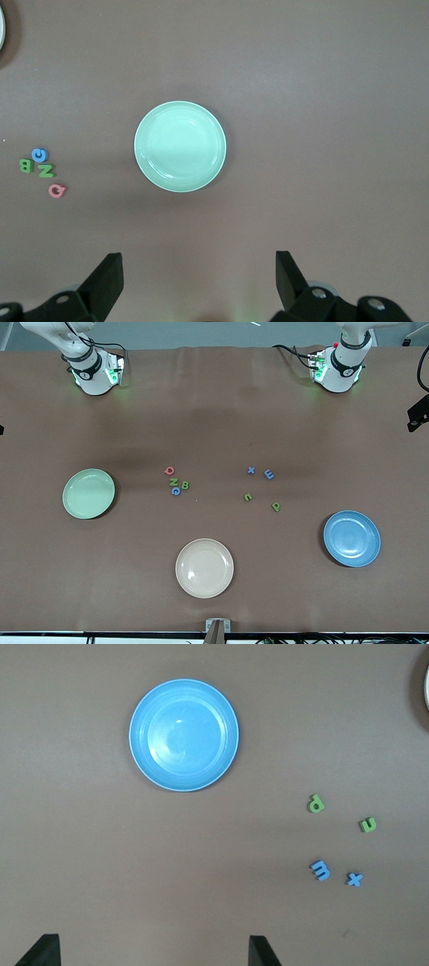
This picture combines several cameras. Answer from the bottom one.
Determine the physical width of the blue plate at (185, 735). 0.201 m
